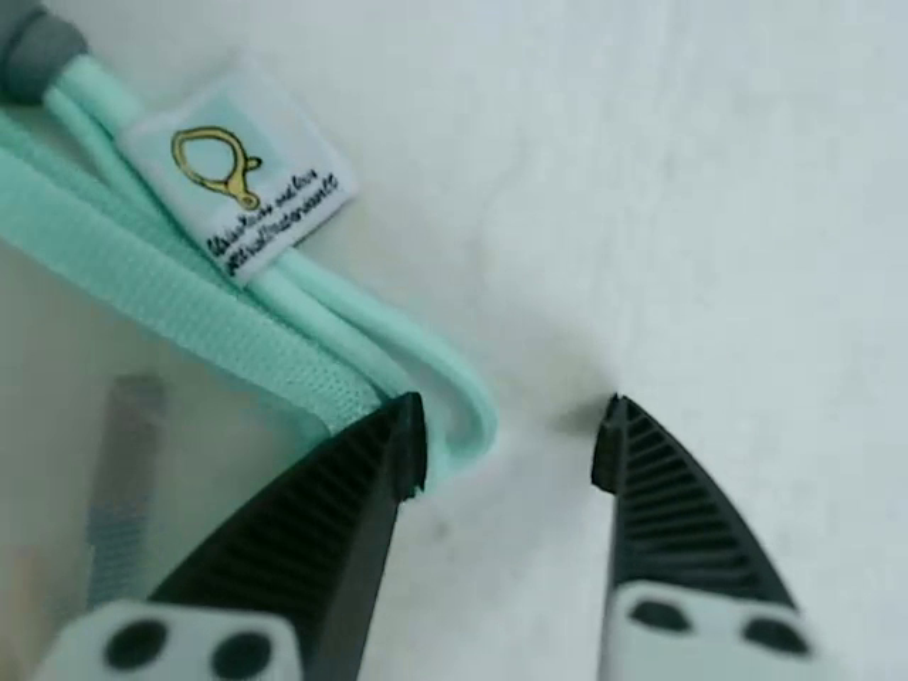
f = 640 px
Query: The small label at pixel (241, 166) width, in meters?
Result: Roughly 0.03 m
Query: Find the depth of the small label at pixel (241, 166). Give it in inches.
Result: Roughly 5 in
